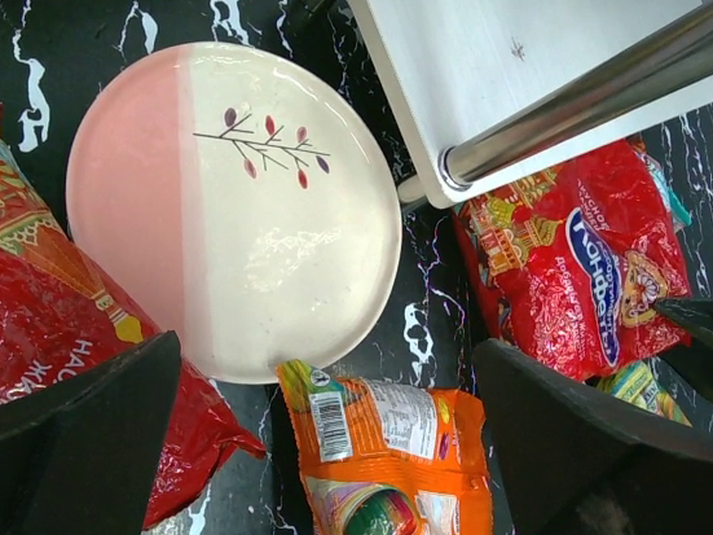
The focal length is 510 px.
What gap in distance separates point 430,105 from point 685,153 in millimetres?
490

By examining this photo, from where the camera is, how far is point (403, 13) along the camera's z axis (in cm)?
32.5

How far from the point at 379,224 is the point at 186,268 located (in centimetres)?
13.7

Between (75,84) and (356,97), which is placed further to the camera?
(356,97)

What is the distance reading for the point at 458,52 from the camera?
1.138ft

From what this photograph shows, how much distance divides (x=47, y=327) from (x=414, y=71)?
0.251 metres

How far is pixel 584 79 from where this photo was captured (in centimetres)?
24.0

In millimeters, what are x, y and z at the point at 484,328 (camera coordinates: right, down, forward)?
(101, 48, 402)

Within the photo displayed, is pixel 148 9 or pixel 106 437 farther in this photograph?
pixel 148 9

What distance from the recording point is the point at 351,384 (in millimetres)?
287

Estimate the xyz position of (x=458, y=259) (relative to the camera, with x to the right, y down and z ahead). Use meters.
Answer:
(0.080, -0.006, 0.402)

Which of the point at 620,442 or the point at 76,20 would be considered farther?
the point at 76,20

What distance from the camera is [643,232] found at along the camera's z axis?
0.450 metres

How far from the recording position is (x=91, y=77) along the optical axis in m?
0.276

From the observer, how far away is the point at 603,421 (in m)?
0.085

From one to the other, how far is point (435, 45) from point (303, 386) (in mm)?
233

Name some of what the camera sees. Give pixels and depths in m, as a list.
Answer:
- metal shelf leg [607, 95]: 0.233 m

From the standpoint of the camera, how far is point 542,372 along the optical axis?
0.365ft
